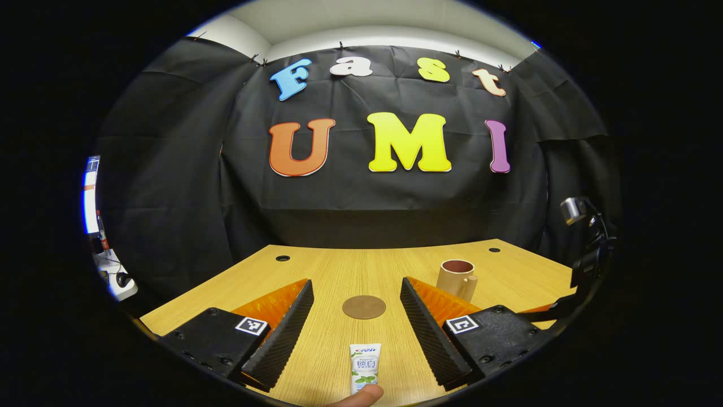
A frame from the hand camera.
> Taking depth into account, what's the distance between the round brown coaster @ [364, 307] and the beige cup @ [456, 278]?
19.6 cm
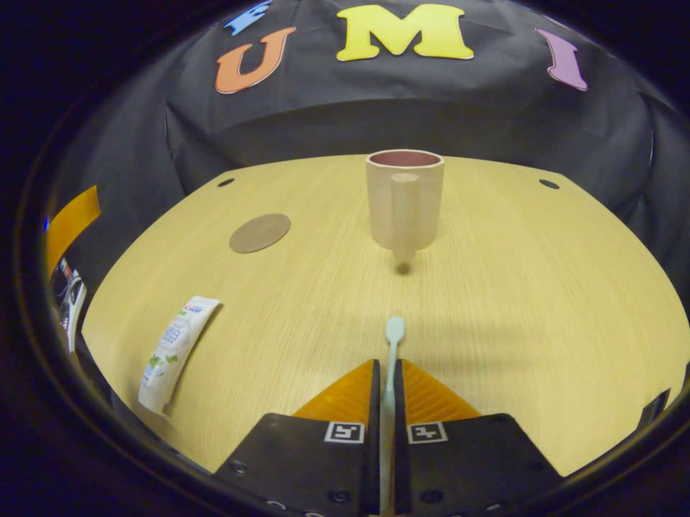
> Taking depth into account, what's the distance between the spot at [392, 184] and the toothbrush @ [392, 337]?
13.1 cm
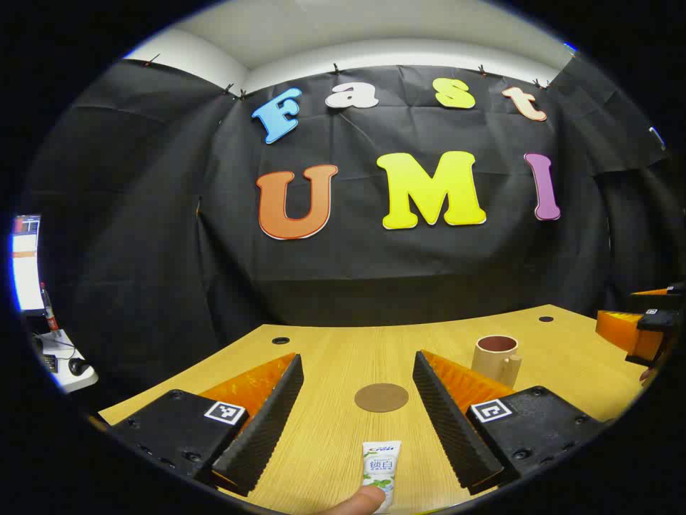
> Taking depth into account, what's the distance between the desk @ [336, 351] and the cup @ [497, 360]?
37.0 cm
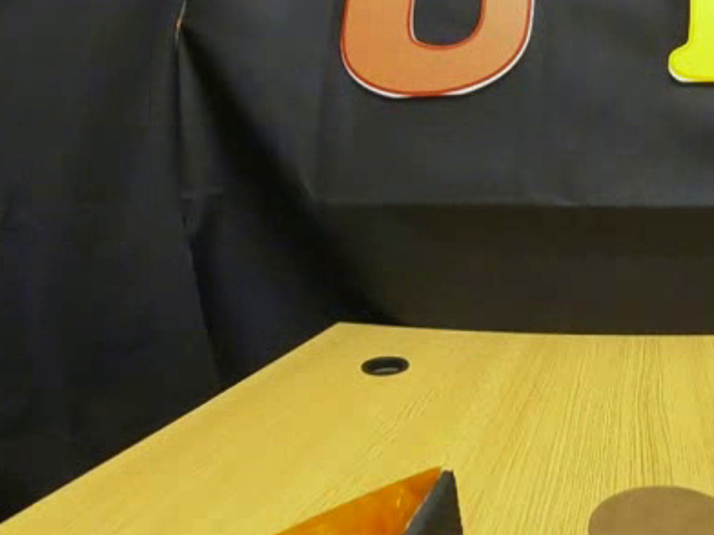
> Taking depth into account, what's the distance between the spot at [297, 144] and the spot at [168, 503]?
50.9 cm
